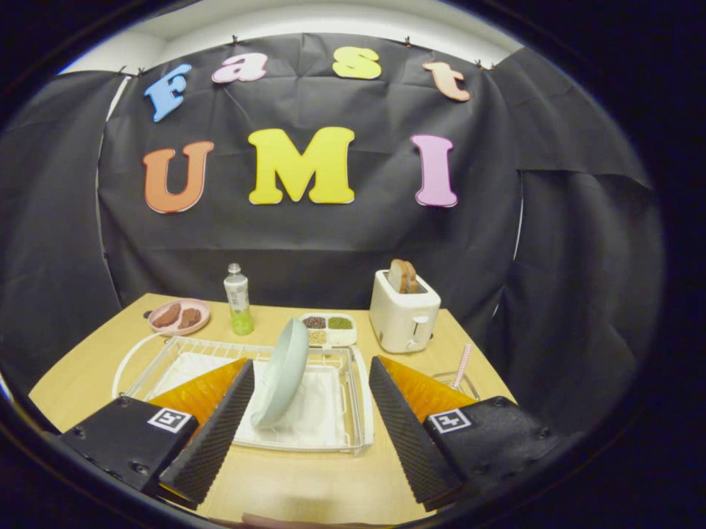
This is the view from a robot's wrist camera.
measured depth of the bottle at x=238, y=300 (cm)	54
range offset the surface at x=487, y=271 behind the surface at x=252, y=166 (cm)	24
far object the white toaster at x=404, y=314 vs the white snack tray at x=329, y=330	white snack tray
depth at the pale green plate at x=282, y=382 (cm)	23
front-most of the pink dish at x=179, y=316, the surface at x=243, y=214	pink dish at x=179, y=316
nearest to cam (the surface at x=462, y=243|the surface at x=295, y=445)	surface at x=295, y=445
